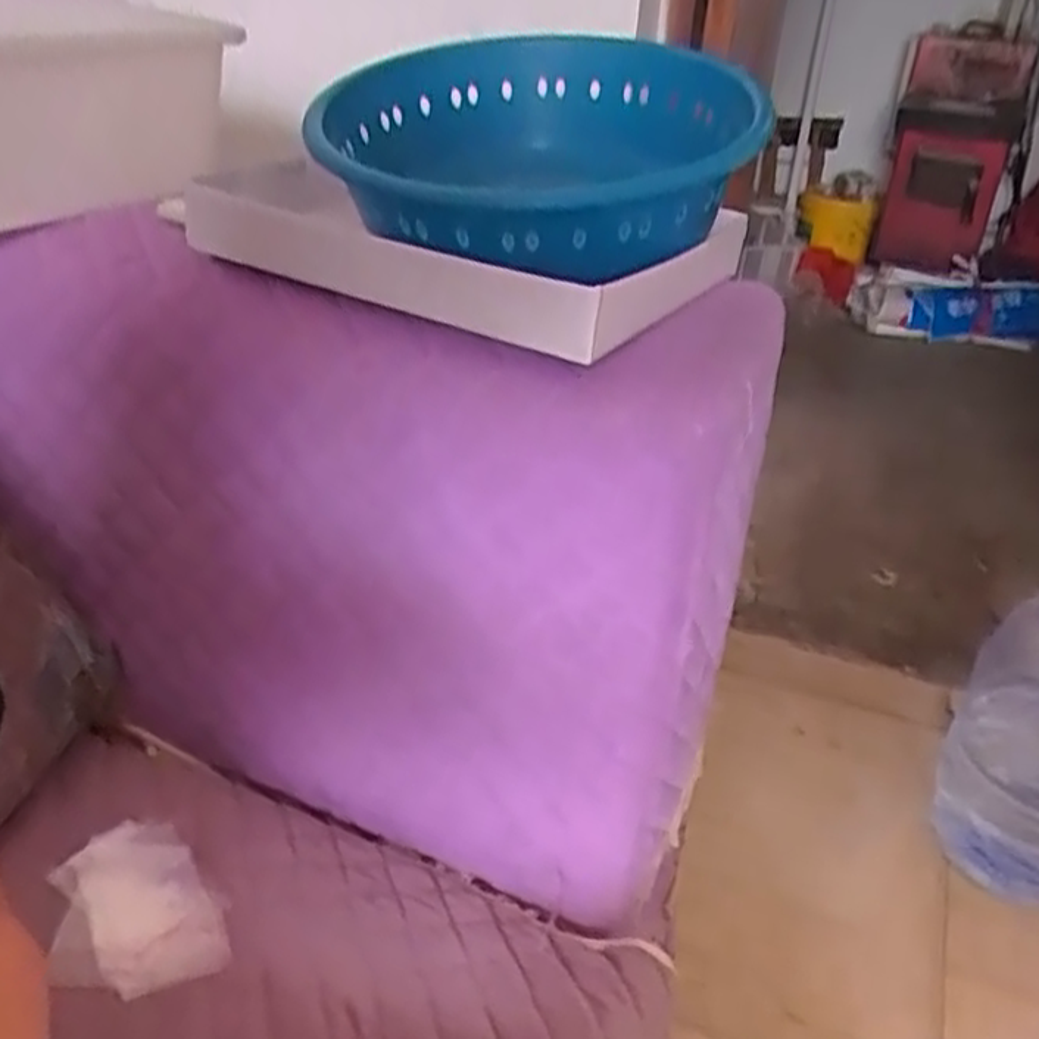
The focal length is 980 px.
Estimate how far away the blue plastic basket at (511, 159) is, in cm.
55.5
